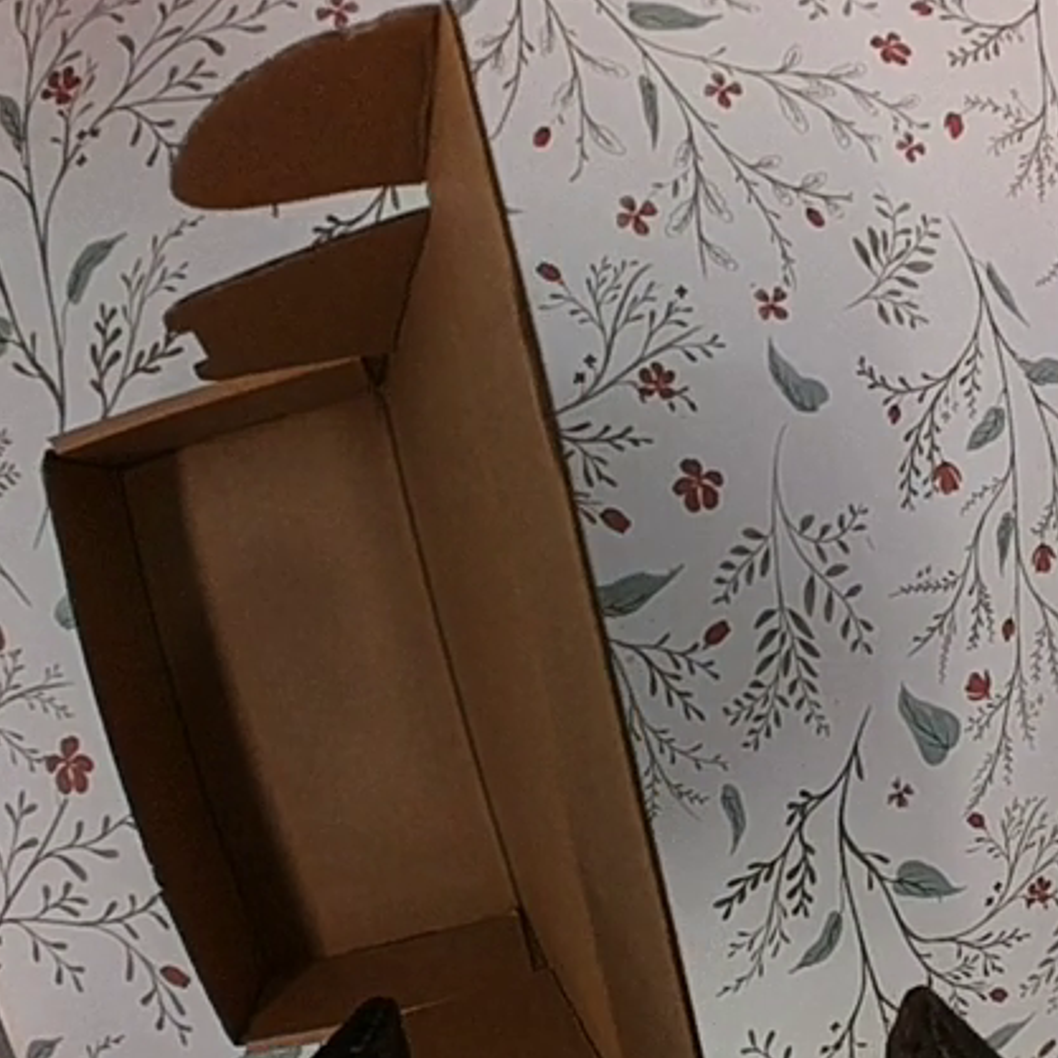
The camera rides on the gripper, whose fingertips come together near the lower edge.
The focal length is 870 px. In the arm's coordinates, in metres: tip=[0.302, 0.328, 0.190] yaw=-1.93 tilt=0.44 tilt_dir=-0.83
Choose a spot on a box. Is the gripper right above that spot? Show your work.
Box: at (338, 622)
Where the gripper would land: (524, 743)
Error right in the image ≈ -0.057 m
Error up in the image ≈ 0.040 m
Image right, in the arm's axes = (cos(yaw), sin(yaw)) = (cos(-1.93), sin(-1.93)) = (-0.352, -0.936)
Image up, in the arm's axes = (-sin(yaw), cos(yaw)) = (0.936, -0.352)
Move = error right × image right + error up × image up = -0.057 × (-0.352, -0.936) + 0.040 × (0.936, -0.352) = (0.058, 0.039) m
Goal = tip + move = (0.302, 0.328) + (0.058, 0.039) = (0.360, 0.367) m
Distance to move = √(0.058² + 0.039²) = 0.070 m
Lined up (within 0.02 m)? 0.070 ≥ 0.02, so no
